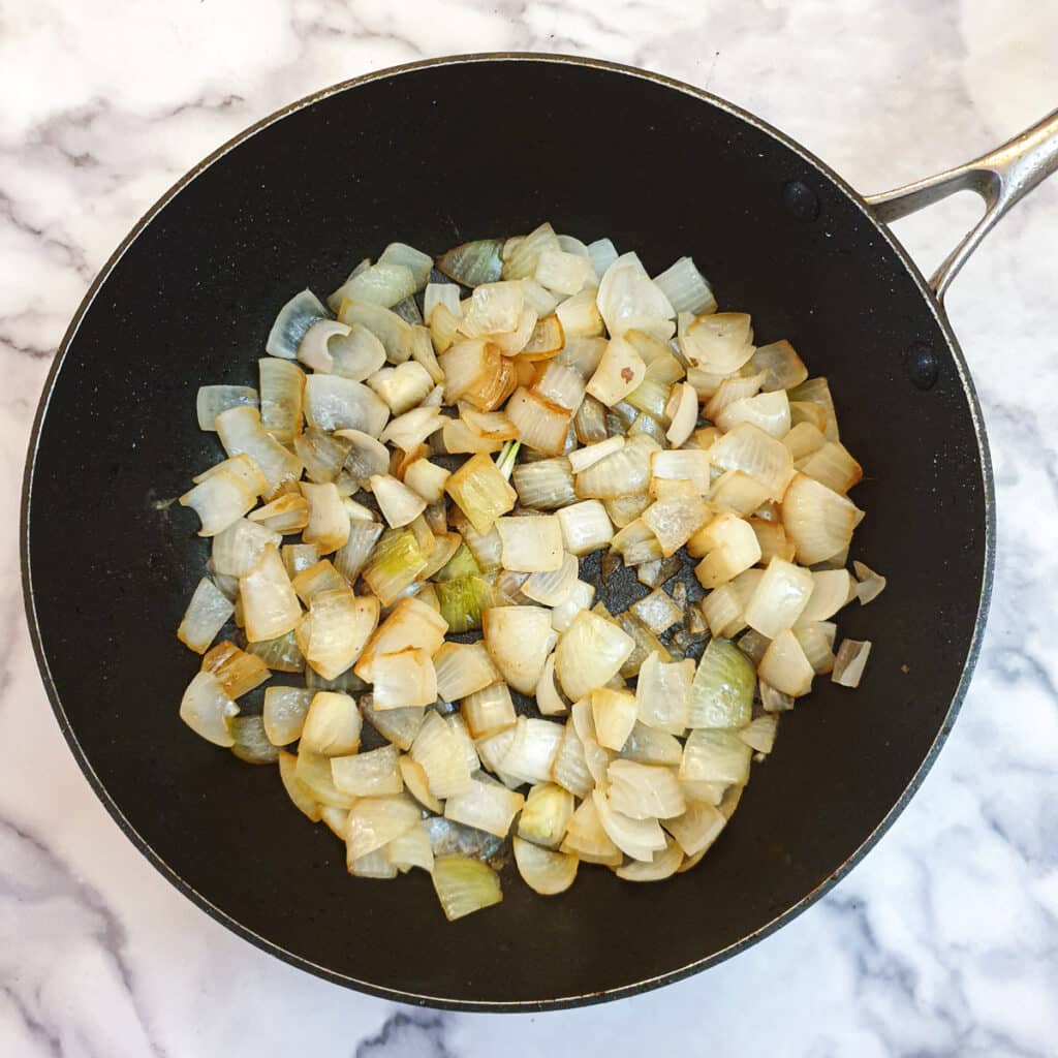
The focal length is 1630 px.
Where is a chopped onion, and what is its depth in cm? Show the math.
Position in the image: (518, 643)
Edges: (509, 607), (530, 693)
Size in the image = sqrt((530 - 509)**2 + (693 - 607)**2) = 89 px
Actual size ~ 2.6 cm
Depth = focal length * actual size / size in the image = 1630 * 2.6 / 89 = 47.6 cm
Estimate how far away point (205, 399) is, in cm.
49.6
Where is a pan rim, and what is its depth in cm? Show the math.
Position in the image: (448, 1000)
Edges: (123, 830), (900, 252)
Size in the image = sqrt((900 - 123)**2 + (830 - 252)**2) = 968 px
Actual size ~ 26.1 cm
Depth = focal length * actual size / size in the image = 1630 * 26.1 / 968 = 43.9 cm
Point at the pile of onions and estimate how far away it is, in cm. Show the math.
Position in the image: (485, 547)
Edges: (183, 716), (834, 414)
Size in the image = sqrt((834 - 183)**2 + (716 - 414)**2) = 718 px
Actual size ~ 21.3 cm
Depth = focal length * actual size / size in the image = 1630 * 21.3 / 718 = 48.4 cm
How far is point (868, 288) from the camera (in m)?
0.47
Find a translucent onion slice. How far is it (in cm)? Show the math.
Position in the image: (590, 654)
Edges: (565, 694), (611, 622)
Size in the image = sqrt((611 - 565)**2 + (694 - 622)**2) = 85 px
Actual size ~ 2.5 cm
Depth = focal length * actual size / size in the image = 1630 * 2.5 / 85 = 47.9 cm
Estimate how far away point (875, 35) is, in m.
0.51
